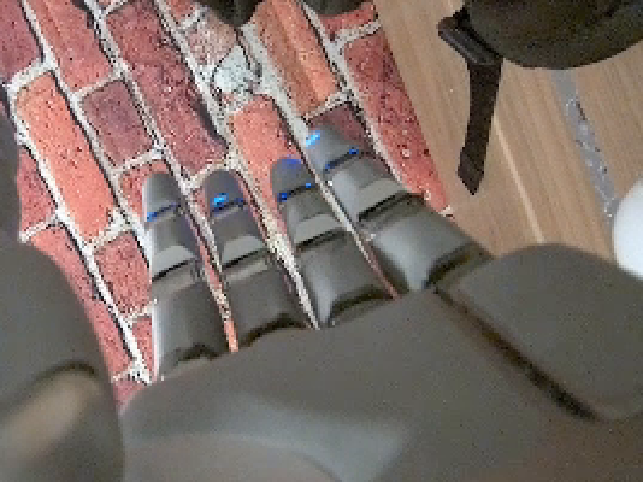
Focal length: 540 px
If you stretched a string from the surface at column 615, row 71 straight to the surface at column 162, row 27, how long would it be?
roughly 42.9 centimetres
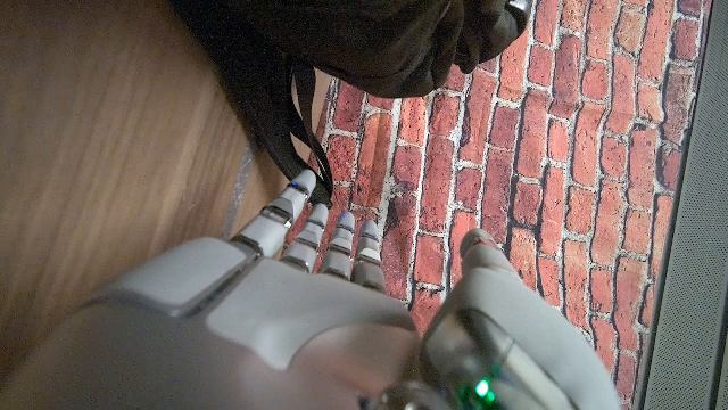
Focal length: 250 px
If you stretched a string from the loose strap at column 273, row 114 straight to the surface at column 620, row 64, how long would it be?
roughly 80.2 centimetres
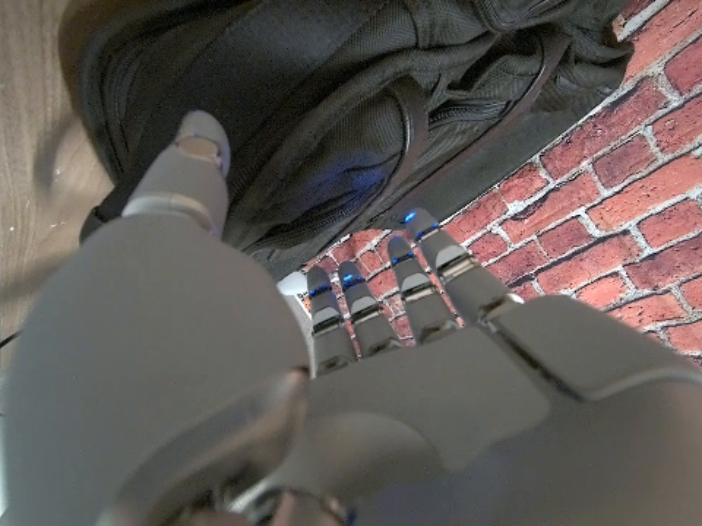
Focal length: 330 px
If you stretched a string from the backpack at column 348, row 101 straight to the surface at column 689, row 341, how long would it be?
roughly 85.6 centimetres
